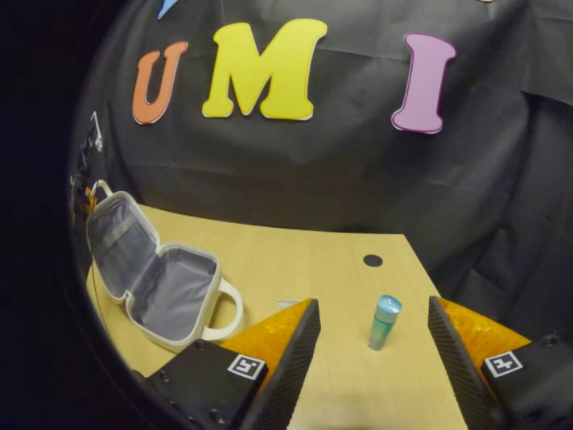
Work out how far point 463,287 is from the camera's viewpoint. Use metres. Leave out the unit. 1.006
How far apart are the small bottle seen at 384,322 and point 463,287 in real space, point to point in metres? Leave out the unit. 0.996
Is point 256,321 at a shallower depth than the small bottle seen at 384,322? No.
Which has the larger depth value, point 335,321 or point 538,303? point 538,303
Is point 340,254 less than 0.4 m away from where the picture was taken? No.
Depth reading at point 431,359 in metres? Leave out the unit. 0.381
